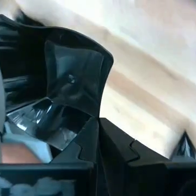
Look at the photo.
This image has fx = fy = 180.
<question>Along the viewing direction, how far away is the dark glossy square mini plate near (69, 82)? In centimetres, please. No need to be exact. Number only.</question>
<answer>14</answer>
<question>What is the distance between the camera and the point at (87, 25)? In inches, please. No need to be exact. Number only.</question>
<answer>11</answer>
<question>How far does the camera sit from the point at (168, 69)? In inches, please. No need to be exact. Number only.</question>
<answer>10</answer>
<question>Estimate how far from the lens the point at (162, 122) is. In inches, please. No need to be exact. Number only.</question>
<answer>10</answer>
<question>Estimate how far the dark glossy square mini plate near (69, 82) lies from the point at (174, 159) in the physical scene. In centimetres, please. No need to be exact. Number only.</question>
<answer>21</answer>
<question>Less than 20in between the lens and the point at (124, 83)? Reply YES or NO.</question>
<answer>YES</answer>
